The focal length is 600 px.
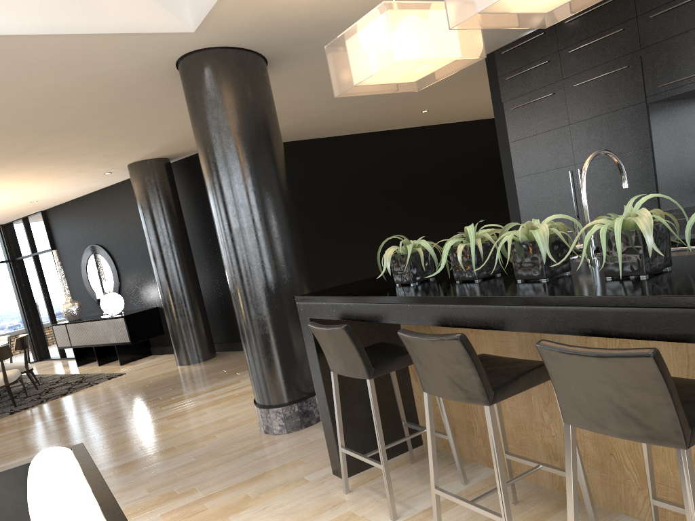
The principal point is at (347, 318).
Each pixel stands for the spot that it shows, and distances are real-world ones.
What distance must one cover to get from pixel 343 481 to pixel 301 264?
74.0 inches

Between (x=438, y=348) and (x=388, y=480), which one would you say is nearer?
(x=438, y=348)

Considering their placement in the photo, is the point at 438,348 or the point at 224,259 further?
the point at 224,259

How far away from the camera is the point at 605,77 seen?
4.78m

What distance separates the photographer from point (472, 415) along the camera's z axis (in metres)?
3.19

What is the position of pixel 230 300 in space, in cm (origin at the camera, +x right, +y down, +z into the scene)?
(-162, -24, 827)

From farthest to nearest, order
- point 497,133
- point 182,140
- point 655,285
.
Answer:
point 182,140 > point 497,133 > point 655,285

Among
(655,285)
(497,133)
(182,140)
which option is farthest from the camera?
(182,140)

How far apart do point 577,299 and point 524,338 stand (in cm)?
104

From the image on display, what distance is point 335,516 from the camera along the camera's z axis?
2989mm

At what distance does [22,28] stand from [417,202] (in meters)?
7.10

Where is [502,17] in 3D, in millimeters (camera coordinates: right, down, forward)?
(625, -1211, 2413)

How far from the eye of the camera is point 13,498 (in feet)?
7.51

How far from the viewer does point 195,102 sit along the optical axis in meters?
4.11

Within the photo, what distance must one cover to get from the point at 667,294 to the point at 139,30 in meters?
3.29

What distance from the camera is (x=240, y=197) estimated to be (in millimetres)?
4168

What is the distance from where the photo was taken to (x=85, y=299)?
414 inches

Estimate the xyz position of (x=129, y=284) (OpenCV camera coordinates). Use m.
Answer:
(-3.49, -0.53, 9.60)

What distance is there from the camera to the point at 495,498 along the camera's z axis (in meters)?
2.85

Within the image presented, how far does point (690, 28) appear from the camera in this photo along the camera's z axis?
4161 millimetres

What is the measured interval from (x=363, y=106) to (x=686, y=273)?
592cm

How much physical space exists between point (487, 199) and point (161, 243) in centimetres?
564

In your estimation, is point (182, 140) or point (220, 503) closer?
point (220, 503)
